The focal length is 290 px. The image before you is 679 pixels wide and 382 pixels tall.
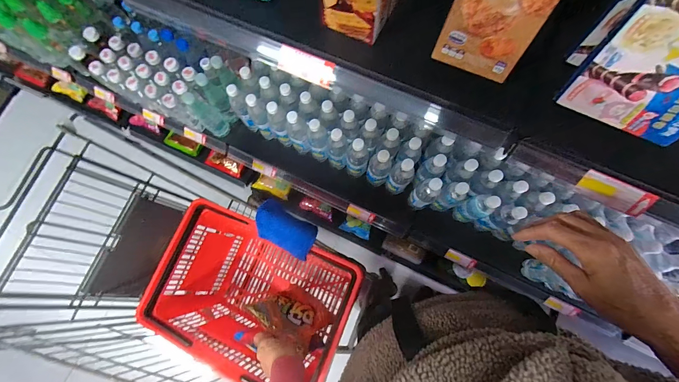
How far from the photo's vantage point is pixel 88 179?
64.0cm

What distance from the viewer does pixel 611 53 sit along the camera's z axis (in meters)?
0.35

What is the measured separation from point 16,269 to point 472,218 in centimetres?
103.4

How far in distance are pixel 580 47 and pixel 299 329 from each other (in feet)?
2.31

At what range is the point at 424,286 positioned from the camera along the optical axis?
120.5cm

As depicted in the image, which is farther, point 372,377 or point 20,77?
point 20,77

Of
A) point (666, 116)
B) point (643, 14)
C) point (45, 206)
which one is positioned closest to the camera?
point (643, 14)

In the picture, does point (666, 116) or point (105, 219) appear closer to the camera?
point (666, 116)

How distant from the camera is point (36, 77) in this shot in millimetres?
1435

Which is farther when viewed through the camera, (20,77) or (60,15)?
(20,77)

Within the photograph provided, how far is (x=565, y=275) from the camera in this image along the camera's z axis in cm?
31.0

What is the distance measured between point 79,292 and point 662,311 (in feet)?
3.18

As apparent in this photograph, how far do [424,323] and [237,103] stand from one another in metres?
0.77

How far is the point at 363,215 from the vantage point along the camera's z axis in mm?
956

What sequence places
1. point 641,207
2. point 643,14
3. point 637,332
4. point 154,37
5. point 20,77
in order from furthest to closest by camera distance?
point 20,77, point 154,37, point 641,207, point 643,14, point 637,332

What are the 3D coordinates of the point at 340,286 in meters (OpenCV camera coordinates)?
(0.003, 0.269, 0.829)

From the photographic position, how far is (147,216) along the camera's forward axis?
2.498 feet

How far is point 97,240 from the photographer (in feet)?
2.21

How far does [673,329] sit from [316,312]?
605 millimetres

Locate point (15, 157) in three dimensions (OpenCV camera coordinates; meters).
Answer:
(-0.644, -0.067, 0.582)

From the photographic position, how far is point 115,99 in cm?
107.3

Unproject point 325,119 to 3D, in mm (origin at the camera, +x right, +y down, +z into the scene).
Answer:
(-38, -198, 814)

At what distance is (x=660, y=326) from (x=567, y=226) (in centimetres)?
10.5
